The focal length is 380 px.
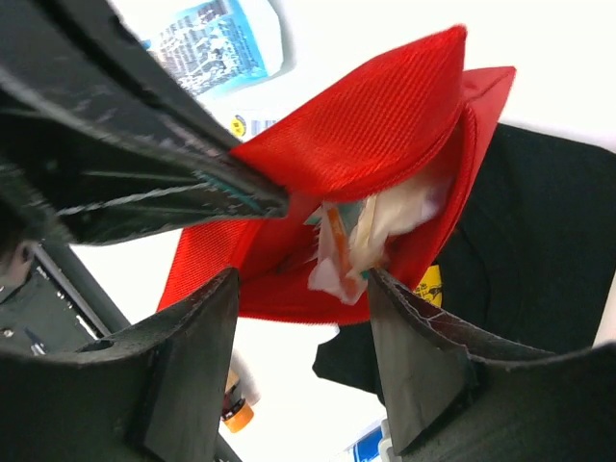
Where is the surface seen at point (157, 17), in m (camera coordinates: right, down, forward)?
(-0.143, -0.204, 0.353)

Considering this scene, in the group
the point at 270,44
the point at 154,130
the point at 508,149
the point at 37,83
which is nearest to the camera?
the point at 37,83

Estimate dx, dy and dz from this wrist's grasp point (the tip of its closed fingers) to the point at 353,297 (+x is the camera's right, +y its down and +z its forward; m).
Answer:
(0.022, 0.012, 0.016)

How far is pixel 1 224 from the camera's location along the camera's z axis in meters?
0.113

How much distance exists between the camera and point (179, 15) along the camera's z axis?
34.7 cm

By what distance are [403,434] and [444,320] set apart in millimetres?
32

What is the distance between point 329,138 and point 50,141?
7.9 centimetres

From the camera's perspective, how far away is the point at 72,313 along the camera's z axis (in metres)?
0.410

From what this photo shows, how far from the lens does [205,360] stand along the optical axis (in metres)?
0.097

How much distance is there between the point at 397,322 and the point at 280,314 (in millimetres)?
76

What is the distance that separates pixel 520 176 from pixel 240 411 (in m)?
0.334

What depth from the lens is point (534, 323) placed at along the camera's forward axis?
1.048 feet

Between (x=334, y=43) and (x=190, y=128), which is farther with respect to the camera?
(x=334, y=43)

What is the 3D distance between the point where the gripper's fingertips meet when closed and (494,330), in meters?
0.243

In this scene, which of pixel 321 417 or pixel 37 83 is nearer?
pixel 37 83

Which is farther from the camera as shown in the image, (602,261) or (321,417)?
(321,417)

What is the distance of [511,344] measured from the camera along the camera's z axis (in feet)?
0.251

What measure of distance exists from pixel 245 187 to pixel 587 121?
1.120 ft

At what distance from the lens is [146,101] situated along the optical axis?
4.19 inches

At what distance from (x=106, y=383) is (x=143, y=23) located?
0.405m

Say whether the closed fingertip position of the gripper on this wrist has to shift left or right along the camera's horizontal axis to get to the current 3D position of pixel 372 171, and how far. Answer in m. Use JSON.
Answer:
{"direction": "right", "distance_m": 0.021}

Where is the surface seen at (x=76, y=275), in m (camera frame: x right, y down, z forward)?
(-0.255, 0.048, 0.410)

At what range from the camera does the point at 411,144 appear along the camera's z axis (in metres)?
0.107

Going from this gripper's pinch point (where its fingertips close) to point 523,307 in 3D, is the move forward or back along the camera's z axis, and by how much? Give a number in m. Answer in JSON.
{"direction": "forward", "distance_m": 0.169}

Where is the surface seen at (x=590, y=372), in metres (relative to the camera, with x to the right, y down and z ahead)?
(0.029, 0.014, 0.038)

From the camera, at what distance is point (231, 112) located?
0.350 m

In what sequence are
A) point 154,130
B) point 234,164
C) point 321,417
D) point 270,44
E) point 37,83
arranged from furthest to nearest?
point 321,417, point 270,44, point 234,164, point 154,130, point 37,83
